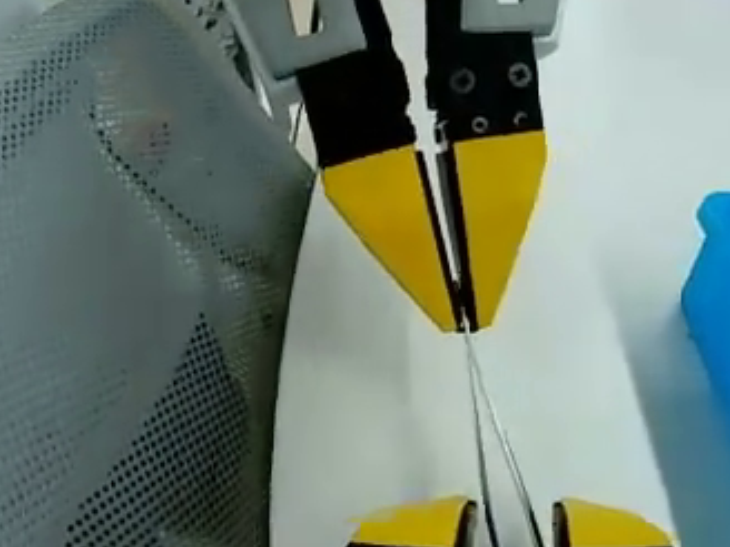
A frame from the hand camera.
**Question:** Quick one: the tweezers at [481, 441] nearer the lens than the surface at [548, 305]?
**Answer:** Yes.

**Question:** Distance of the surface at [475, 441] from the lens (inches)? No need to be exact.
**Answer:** Approx. 6in.

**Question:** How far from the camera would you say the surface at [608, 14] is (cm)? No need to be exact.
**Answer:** Approx. 38cm.

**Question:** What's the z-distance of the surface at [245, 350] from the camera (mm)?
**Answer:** Approx. 194mm.

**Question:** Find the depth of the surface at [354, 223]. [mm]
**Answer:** Approx. 100mm.

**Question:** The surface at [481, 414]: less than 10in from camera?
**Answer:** Yes.

